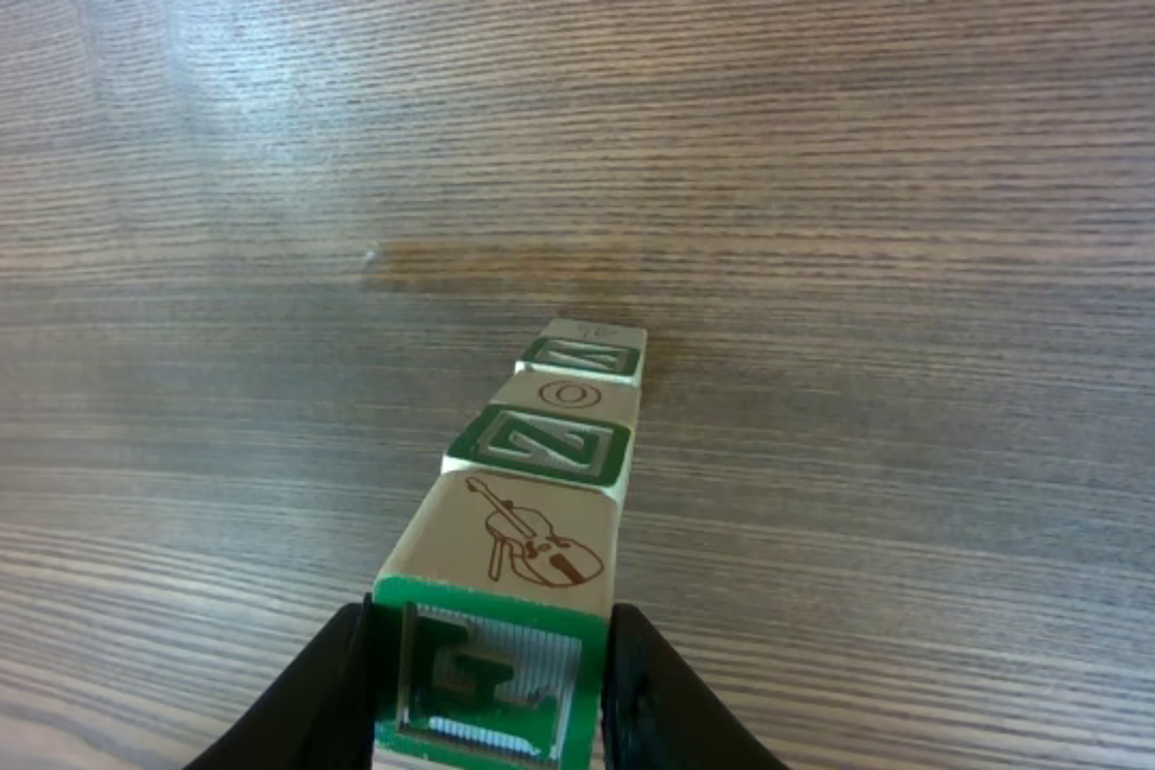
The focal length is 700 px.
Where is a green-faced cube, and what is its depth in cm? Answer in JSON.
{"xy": [495, 576], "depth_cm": 8.9}
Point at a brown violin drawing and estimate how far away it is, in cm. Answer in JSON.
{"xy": [552, 559], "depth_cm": 9.4}
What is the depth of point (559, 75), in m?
0.210
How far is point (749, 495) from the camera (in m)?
0.230
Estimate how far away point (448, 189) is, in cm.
22.9
